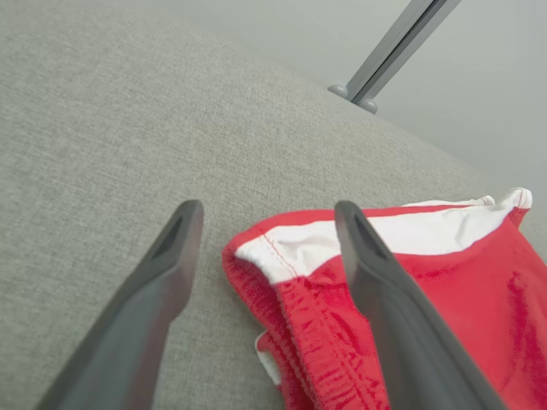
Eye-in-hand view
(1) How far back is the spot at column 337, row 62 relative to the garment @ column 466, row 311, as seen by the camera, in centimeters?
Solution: 38.8 centimetres
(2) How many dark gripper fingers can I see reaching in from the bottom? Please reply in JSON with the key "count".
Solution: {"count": 2}
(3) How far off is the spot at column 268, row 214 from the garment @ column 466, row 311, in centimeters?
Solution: 14.0 centimetres
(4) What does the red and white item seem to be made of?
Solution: It seems to be made of soft fabric.
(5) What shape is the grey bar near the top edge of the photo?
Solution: It is long, straight and narrow.
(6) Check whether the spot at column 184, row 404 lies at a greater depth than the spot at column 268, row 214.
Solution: nope
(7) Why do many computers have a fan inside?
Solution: The fan moves air through the computer to keep its parts from overheating.
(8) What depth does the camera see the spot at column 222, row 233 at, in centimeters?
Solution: 18.4 centimetres
